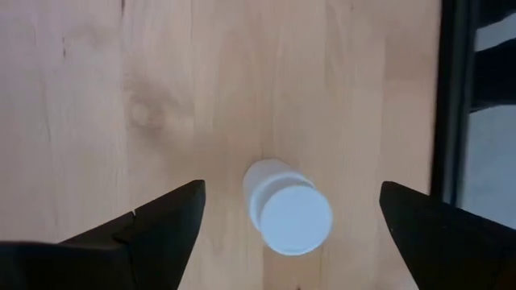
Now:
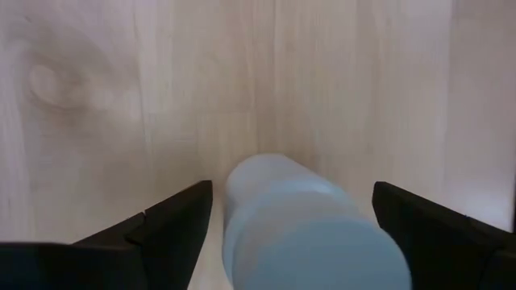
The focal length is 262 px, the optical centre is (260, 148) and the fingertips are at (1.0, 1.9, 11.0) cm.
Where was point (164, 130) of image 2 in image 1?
[207, 144]
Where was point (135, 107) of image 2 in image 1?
[190, 128]
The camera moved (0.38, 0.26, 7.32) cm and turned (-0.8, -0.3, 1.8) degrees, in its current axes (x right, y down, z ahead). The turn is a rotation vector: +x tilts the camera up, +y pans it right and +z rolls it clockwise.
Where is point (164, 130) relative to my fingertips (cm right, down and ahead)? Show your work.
Same point in image 1: (207, 144)
Lens distortion: small
Corrected for the turn = (207, 144) rotated by (0.8, 0.3, -1.8) degrees = (208, 142)
Parallax in x = 208 - 164 = 44 px
Pixels from centre = 208 - 260 = -52 px
Depth = (focal length * move right - pixels from centre * move ahead) / parallax = (262 * 0.38 - (-52) * 7.32) / 44 = (99.56 - (-380.64)) / 44 = 480.2 / 44 = 10.9 cm
Right of the camera = (x - centre x) * depth / focal length = (164 - 260) * 10.9 / 262 = -4.0 cm
Down from the camera = (y - centre y) * depth / focal length = (130 - 148) * 10.9 / 262 = -0.7 cm
Offset = (right, down, depth) - fingertips = (-4.0, -0.7, 10.9) - (1.0, 1.9, 11.0) = (-5.0, -2.6, -0.1) cm
Between the fingers? no
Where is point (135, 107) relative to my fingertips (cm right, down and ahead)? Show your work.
Same point in image 1: (190, 128)
Lens distortion: small
Corrected for the turn = (190, 128) rotated by (0.8, 0.3, -1.8) degrees = (191, 127)
Parallax in x = 191 - 135 = 56 px
Pixels from centre = 191 - 260 = -69 px
Depth = (focal length * move right - pixels from centre * move ahead) / parallax = (262 * 0.38 - (-69) * 7.32) / 56 = (99.56 - (-505.08)) / 56 = 604.64 / 56 = 10.8 cm
Right of the camera = (x - centre x) * depth / focal length = (135 - 260) * 10.8 / 262 = -5.2 cm
Down from the camera = (y - centre y) * depth / focal length = (107 - 148) * 10.8 / 262 = -1.7 cm
Offset = (right, down, depth) - fingertips = (-5.2, -1.7, 10.8) - (1.0, 1.9, 11.0) = (-6.2, -3.6, -0.2) cm
Between the fingers? no
